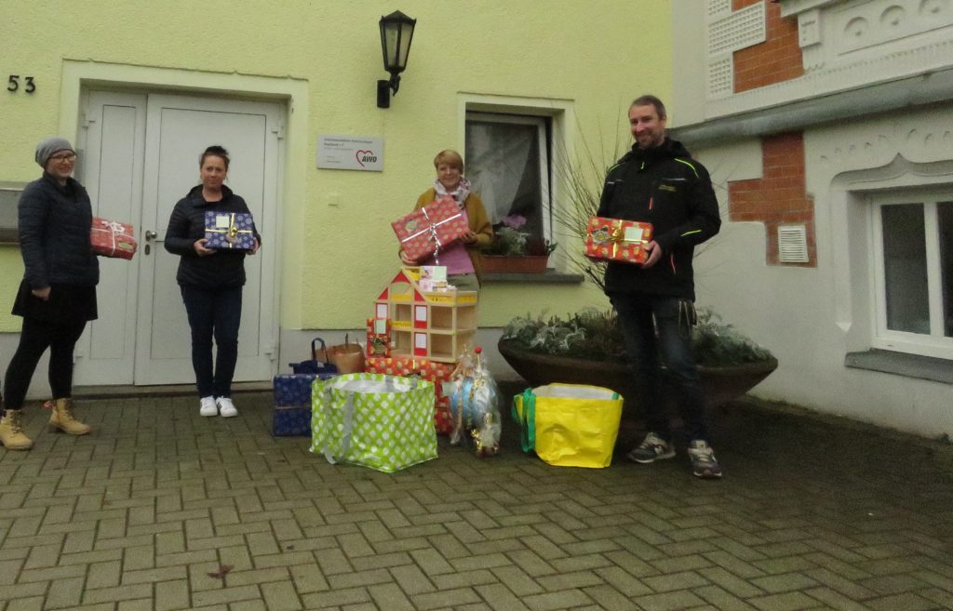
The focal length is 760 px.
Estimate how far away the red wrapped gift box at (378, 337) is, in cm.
499.6
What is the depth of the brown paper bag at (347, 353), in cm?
512.9
